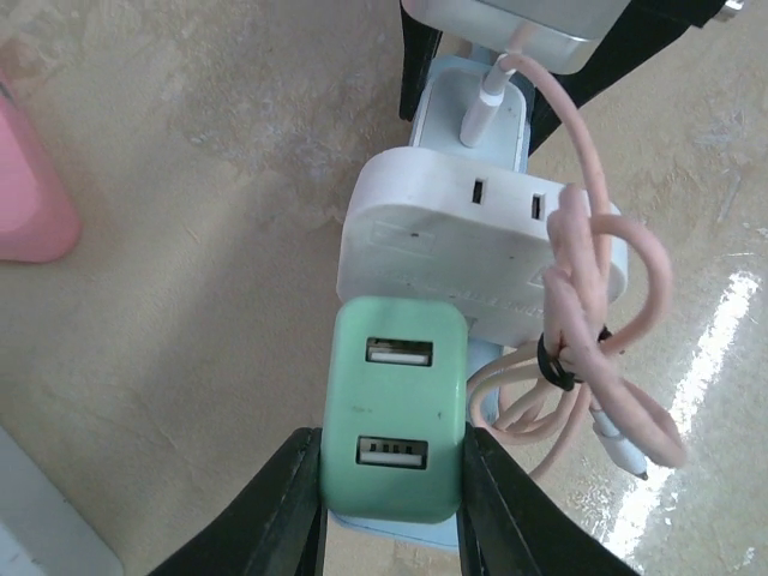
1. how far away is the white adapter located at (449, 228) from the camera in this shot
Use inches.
3.9
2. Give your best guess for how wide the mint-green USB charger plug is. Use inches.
1.0
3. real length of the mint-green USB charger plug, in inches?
1.5
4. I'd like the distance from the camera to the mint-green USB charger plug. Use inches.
3.3
